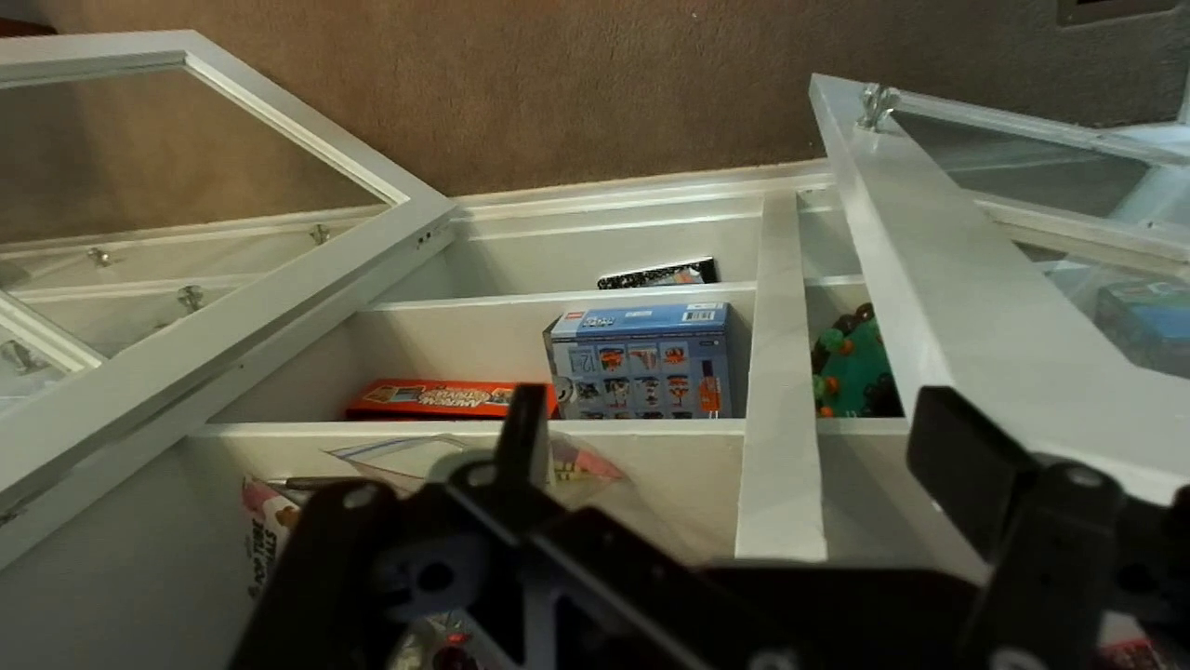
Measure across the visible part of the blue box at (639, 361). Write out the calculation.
Physical size ~ 19.5 cm
Endpoints: (550, 364), (727, 359)
Size in pixels = sqrt((727 - 550)**2 + (364 - 359)**2) = 177 px
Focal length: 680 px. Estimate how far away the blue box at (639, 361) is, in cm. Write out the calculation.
Depth = focal length * physical size / size in pixels = 680 * 19.5 / 177 = 74.9 cm
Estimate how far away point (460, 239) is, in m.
1.136
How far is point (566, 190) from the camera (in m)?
1.152
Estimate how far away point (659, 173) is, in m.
1.119
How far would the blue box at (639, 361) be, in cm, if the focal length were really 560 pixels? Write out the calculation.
Depth = focal length * physical size / size in pixels = 560 * 19.5 / 177 = 61.7 cm
